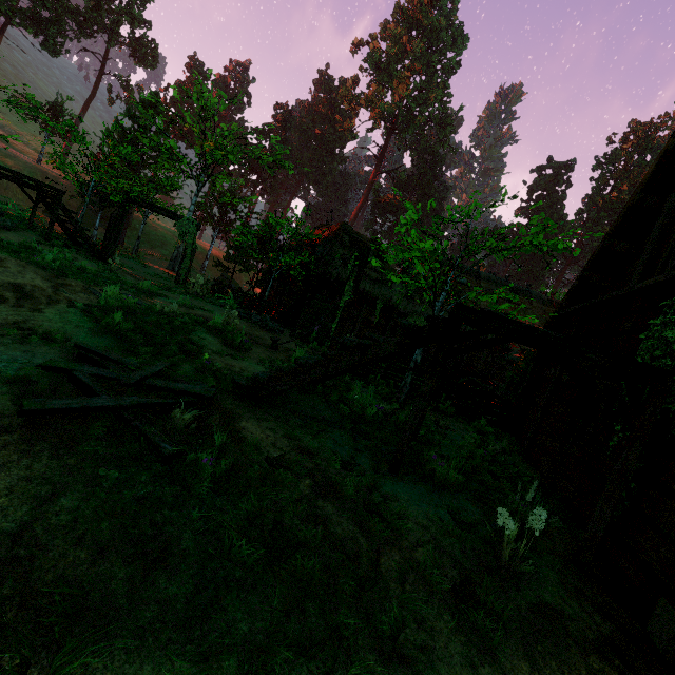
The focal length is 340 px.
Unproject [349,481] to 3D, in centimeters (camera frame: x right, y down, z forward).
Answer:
(13, 150, 351)

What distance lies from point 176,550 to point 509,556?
9.75 ft

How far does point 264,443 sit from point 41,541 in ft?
6.50

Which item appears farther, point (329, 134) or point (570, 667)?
point (329, 134)

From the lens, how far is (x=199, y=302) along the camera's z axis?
46.4ft

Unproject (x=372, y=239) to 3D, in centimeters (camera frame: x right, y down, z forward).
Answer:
(211, -583, 2017)

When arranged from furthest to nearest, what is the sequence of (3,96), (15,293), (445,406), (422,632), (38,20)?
(3,96) → (38,20) → (445,406) → (15,293) → (422,632)

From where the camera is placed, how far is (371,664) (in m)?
2.04

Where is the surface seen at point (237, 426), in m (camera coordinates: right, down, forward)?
(-1.16, 1.04, 3.94)

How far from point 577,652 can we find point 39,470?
4198 mm

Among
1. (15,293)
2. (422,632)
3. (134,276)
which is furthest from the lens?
(134,276)

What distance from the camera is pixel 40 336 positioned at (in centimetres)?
471

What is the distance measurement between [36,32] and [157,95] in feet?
70.8

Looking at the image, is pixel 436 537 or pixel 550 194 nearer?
pixel 436 537

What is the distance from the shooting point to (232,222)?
4162 centimetres

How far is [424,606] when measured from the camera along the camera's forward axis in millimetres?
2447

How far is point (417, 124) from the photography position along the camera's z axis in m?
47.2

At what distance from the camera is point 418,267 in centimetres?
727

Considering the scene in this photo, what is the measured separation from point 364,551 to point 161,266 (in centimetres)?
2821

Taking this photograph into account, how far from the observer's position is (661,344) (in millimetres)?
4375

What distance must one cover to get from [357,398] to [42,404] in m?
3.98

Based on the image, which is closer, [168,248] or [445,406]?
[445,406]

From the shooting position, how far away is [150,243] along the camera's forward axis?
3641 centimetres
